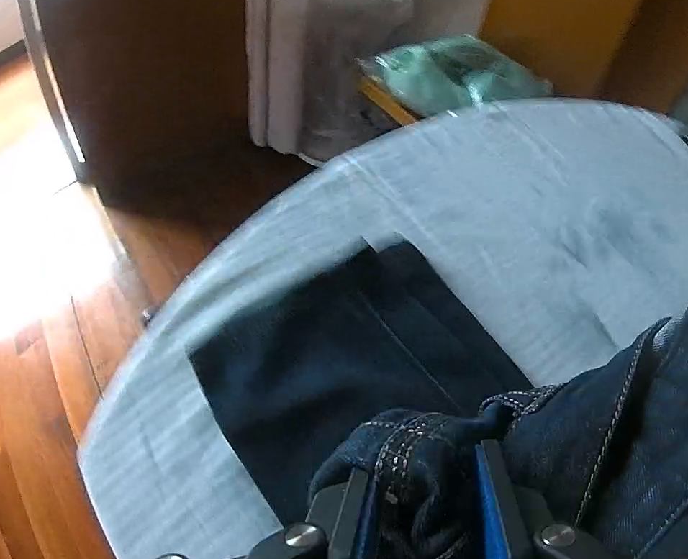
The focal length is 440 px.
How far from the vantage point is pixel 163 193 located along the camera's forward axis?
1.40m

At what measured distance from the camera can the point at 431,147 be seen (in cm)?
38.5

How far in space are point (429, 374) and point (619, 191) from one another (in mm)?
298

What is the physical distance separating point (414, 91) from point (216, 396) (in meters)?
0.61

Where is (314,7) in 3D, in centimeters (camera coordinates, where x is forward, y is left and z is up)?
(103.9, 11.1, 73.7)

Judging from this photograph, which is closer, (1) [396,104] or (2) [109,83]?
(1) [396,104]

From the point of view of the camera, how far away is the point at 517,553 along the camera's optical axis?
0.06m

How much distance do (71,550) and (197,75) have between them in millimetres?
1348

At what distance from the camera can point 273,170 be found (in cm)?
147.6

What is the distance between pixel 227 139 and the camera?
1.52 metres

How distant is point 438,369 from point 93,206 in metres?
1.49

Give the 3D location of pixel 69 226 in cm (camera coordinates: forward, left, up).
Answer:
(131.0, 95.3, 20.8)

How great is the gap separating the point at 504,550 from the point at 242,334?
0.725 ft

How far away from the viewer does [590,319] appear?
0.943 feet

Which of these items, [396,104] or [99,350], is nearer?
[396,104]

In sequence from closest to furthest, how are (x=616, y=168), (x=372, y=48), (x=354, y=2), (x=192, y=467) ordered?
(x=192, y=467) → (x=616, y=168) → (x=354, y=2) → (x=372, y=48)

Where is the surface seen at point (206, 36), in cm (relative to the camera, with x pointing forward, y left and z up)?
(114.9, 44.0, 73.4)

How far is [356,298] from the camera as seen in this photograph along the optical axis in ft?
0.92

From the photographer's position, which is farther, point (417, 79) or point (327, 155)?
point (327, 155)

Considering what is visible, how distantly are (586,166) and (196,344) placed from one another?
391 mm

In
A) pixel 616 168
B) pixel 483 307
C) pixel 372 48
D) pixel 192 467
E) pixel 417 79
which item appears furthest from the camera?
pixel 372 48

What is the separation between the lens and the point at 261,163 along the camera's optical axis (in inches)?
58.82

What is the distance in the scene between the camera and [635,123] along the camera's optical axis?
0.47 m
